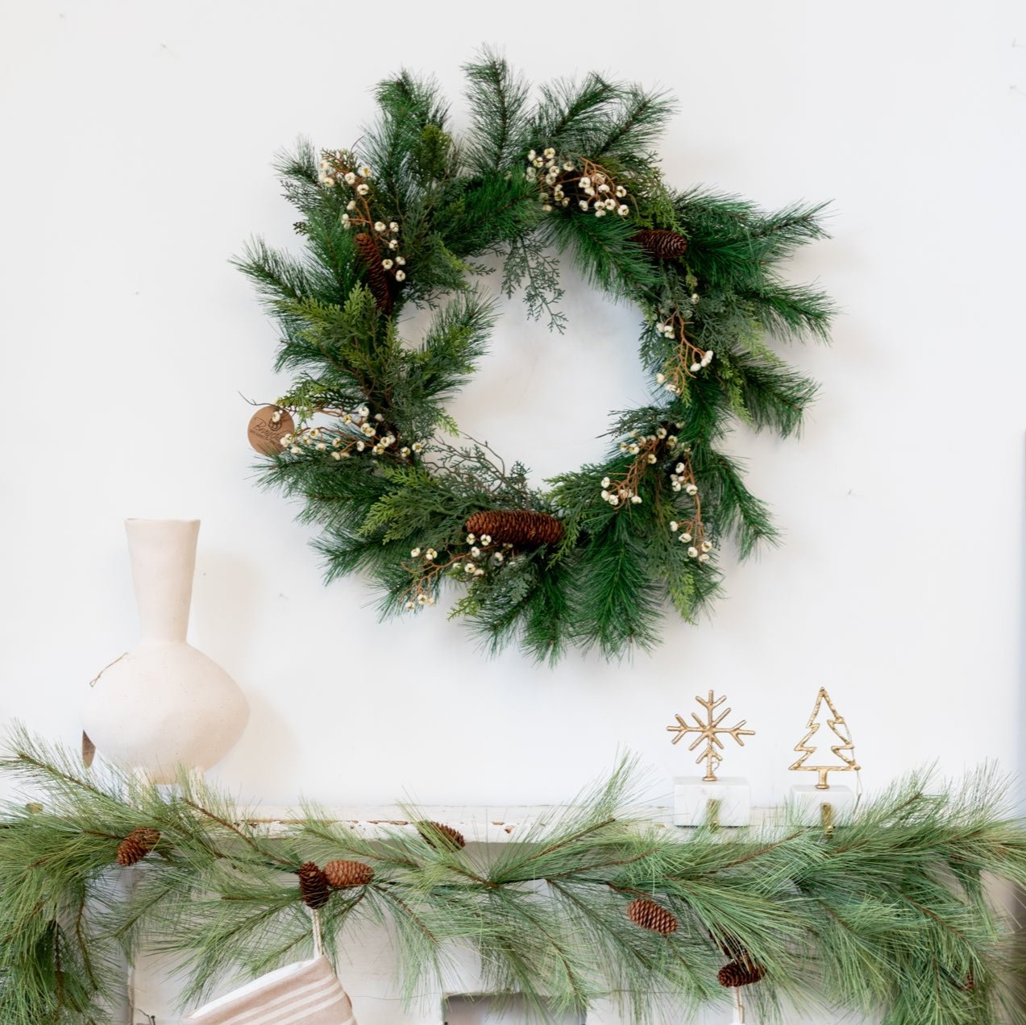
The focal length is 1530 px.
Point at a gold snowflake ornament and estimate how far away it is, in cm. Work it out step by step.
Pixel: (709, 734)
Edge pixels: (709, 691), (710, 782)
Apparent size = √((710 − 709)² + (782 − 691)²) = 91 px
Physical size ≈ 9.1 cm
Depth = focal length × physical size / apparent size = 1530 × 9.1 / 91 = 153.0 cm
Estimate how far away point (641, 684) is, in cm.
163.1
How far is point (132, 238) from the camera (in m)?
1.66
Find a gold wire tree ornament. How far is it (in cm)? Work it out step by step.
Pixel: (837, 748)
Edge pixels: (825, 687), (826, 789)
Apparent size = √((826 − 825)² + (789 − 687)²) = 102 px
Physical size ≈ 10.4 cm
Depth = focal length × physical size / apparent size = 1530 × 10.4 / 102 = 156.0 cm
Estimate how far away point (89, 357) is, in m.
1.65
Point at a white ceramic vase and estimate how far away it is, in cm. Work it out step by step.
Pixel: (164, 669)
Edge pixels: (162, 519), (166, 782)
Apparent size = √((166 − 162)² + (782 − 519)²) = 263 px
Physical size ≈ 26.2 cm
Depth = focal length × physical size / apparent size = 1530 × 26.2 / 263 = 152.4 cm
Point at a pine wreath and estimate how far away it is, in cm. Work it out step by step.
Pixel: (402, 385)
Edge pixels: (406, 73), (636, 643)
Apparent size = √((636 − 406)² + (643 − 73)²) = 615 px
Physical size ≈ 63.9 cm
Depth = focal length × physical size / apparent size = 1530 × 63.9 / 615 = 159.0 cm
